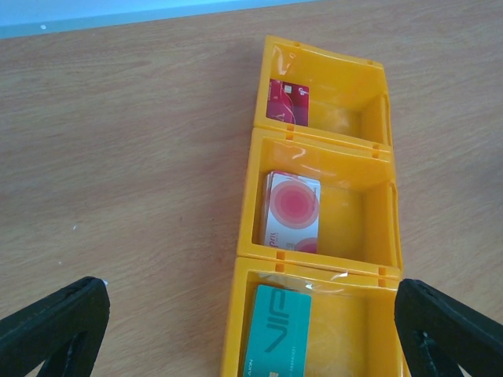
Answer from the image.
tool-frame up/down offset to the dark red card (millimetres; positive means down): -6
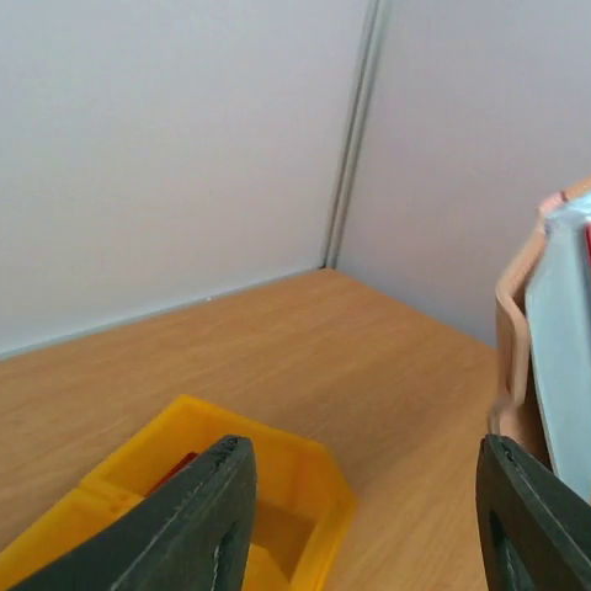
tool-frame up/down offset to the yellow tray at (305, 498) (millimetres; count down as positive): +276
